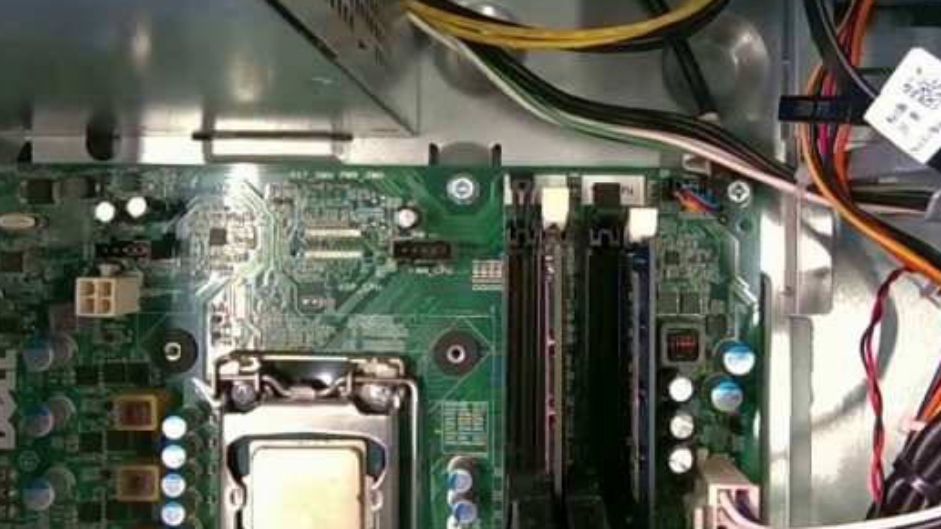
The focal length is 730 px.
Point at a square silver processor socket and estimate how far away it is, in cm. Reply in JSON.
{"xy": [307, 517], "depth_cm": 18.4}
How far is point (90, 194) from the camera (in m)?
0.191
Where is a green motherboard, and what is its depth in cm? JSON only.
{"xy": [227, 383], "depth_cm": 18.7}
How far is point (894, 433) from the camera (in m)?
0.200
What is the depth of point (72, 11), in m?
0.085
